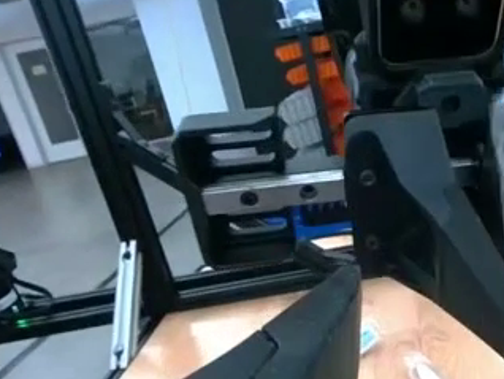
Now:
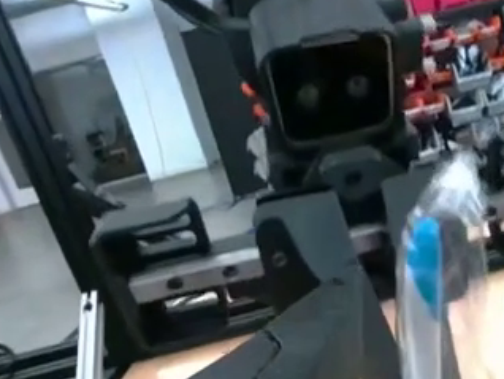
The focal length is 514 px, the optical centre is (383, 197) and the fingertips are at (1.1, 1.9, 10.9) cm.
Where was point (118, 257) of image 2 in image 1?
[193, 163]
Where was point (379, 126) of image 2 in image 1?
[480, 55]
